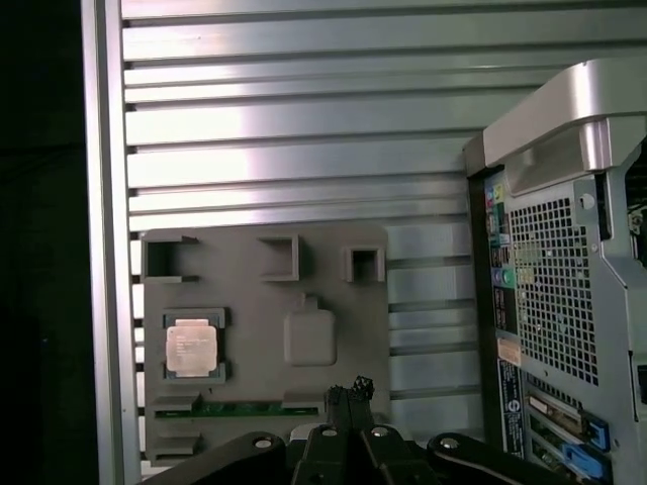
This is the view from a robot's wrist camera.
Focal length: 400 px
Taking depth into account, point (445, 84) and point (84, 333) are 121.6 centimetres apart.
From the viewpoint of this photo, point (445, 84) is 37.2 centimetres away.
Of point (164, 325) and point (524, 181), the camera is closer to point (524, 181).
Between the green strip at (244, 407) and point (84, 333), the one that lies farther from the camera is point (84, 333).
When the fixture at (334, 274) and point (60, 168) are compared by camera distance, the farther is point (60, 168).
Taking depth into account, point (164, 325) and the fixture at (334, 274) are 15.4 centimetres apart.
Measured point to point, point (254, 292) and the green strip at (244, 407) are 9.9 centimetres apart.
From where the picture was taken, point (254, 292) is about 35.9 centimetres away.
